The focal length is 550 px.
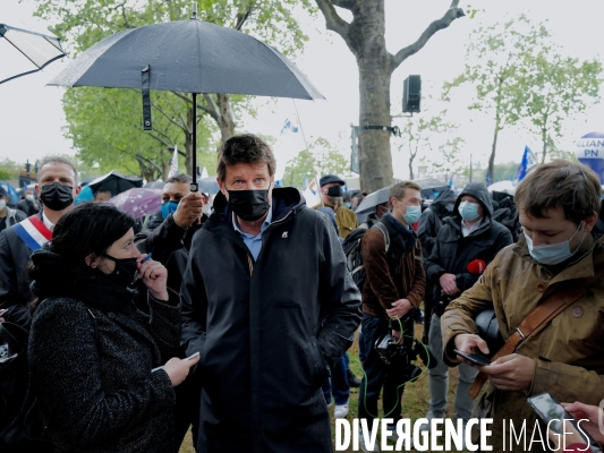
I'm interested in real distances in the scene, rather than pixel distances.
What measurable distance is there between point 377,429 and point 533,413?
2.91 metres

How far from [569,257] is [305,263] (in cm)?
112

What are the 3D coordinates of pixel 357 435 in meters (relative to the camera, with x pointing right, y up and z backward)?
(0.49, -1.84, -4.89)

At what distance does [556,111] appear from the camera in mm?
28631

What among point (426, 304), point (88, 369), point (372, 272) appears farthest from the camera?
point (426, 304)

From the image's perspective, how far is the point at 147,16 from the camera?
1825 centimetres

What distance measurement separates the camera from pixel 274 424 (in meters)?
2.43

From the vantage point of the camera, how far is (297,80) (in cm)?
321

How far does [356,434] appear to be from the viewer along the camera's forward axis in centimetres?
489

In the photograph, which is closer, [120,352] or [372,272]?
[120,352]

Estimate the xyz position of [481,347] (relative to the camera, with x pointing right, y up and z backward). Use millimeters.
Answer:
(792, -534, -2473)

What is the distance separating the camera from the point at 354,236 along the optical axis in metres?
5.23

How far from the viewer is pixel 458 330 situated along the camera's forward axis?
2.58 metres

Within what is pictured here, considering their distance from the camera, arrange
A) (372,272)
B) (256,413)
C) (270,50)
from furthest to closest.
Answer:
1. (372,272)
2. (270,50)
3. (256,413)

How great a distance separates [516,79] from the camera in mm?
28019

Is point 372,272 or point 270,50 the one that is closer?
point 270,50

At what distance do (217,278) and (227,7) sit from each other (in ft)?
54.1

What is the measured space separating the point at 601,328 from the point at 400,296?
8.59 ft

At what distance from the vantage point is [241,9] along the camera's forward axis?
643 inches

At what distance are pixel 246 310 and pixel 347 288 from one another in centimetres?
54

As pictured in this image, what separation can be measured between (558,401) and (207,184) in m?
13.1

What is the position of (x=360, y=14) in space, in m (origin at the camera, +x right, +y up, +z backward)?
(0.99, 3.57, -9.35)

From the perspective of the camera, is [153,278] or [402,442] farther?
[402,442]
